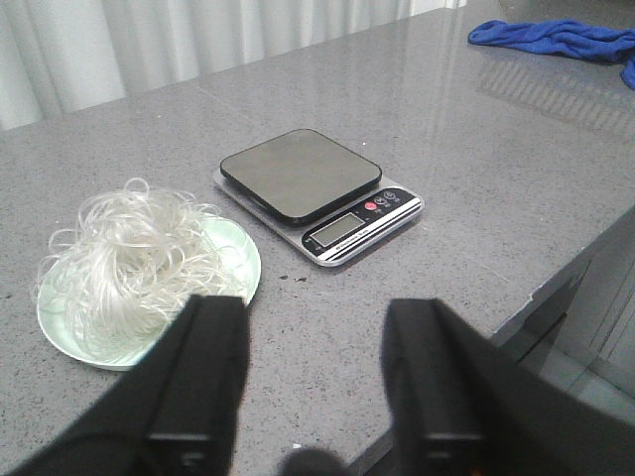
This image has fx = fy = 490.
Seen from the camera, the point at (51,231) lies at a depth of 50.4 centimeters.
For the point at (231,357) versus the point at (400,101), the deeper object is the point at (400,101).
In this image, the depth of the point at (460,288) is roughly 43.9 centimeters.
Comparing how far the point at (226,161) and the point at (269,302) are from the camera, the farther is the point at (226,161).
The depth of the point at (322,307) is 42.0 centimeters.
